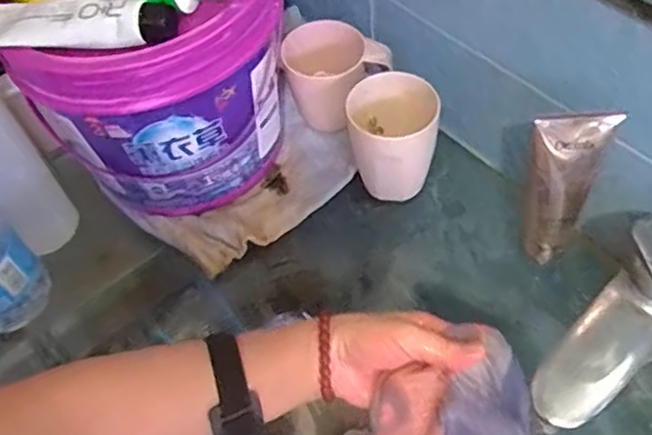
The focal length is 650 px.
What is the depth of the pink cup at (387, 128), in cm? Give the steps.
Endpoints: (393, 70), (393, 202)
Real size ≈ 11.7 cm
Apparent size = 202 − 70 = 132 px
Distance from the camera = focal length × real size / apparent size = 650 × 11.7 / 132 = 57.6 cm
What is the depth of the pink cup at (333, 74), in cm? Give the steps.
Endpoints: (379, 42), (310, 127)
Real size ≈ 10.6 cm
Apparent size = √((379 − 310)² + (127 − 42)²) = 109 px
Distance from the camera = focal length × real size / apparent size = 650 × 10.6 / 109 = 63.2 cm
